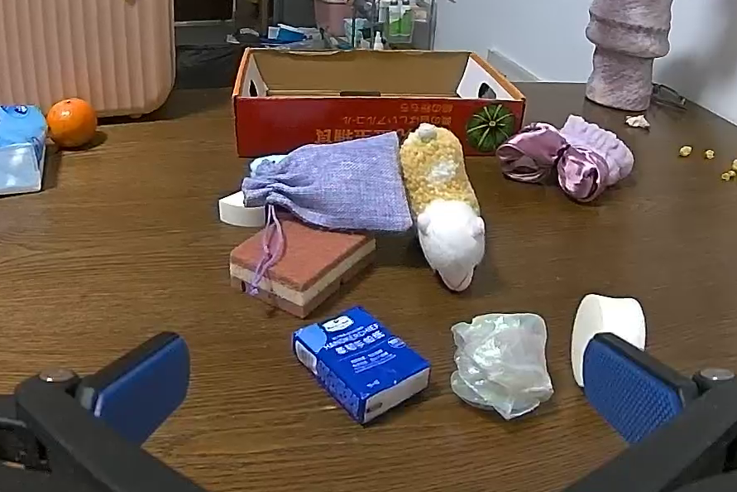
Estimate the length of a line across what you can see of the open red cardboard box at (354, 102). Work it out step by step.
Actual size ≈ 32.8 cm
Edge pixels: (232, 103), (524, 101)
Size in pixels = √((524 − 232)² + (103 − 101)²) = 292 px
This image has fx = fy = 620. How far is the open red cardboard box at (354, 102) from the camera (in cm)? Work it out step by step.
Distance from the camera = focal length × actual size ÷ size in pixels = 620 × 32.8 ÷ 292 = 69.6 cm
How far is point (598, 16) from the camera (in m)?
0.904
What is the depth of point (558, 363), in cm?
40.5
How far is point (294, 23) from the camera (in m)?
3.280
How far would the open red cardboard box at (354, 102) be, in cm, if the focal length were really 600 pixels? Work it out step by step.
Distance from the camera = focal length × actual size ÷ size in pixels = 600 × 32.8 ÷ 292 = 67.4 cm
